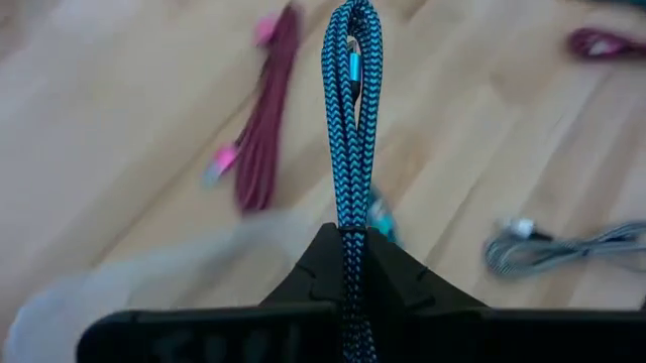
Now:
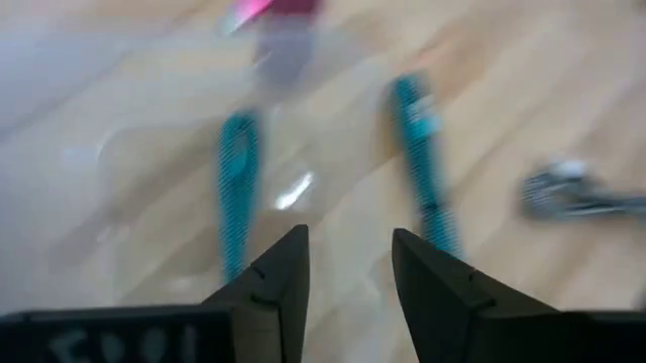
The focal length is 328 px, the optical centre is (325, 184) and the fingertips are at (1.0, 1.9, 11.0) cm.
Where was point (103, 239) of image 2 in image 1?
out of view
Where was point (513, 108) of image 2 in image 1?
[461, 184]
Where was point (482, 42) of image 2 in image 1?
[420, 139]
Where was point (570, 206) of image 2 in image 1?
[532, 259]
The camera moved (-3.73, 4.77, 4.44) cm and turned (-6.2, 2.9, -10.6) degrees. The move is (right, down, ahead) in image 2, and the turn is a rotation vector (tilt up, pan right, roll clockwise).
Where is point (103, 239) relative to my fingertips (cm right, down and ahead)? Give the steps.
In image 1: out of view, so can't triangulate
Depth by eye ~ 17.1 cm
Right of the camera = (x - centre x) * depth / focal length = (103 - 325) * 17.1 / 328 = -11.6 cm
Down from the camera = (y - centre y) * depth / focal length = (239 - 184) * 17.1 / 328 = 2.9 cm
Offset = (right, down, depth) - fingertips = (-11.6, 2.9, 17.1) - (1.0, 1.9, 11.0) = (-12.6, 1.0, 6.1) cm
If I closed now, would that point be between the fingertips? no
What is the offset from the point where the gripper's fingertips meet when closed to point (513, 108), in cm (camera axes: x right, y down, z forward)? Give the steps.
In image 1: (461, 184)
Lens distortion: small
With the camera's turn undone = (461, 184) rotated by (6.2, -2.9, 10.6) degrees = (443, 172)
Shift in x = 443 - 513 = -70 px
Pixels from centre = 443 - 325 = 118 px
Depth = (focal length * move right - pixels from centre * move ahead) / shift = (328 * (-3.73) - 118 * 4.44) / (-70) = (-1223.44 - 523.92) / (-70) = -1747.36 / (-70) = 25.0 cm
Right of the camera ~ 14.5 cm
Down from the camera ~ -5.9 cm
Offset = (right, down, depth) - fingertips = (14.5, -5.9, 25.0) - (1.0, 1.9, 11.0) = (13.5, -7.8, 14.0) cm
If I closed now, would that point be between the fingertips? no
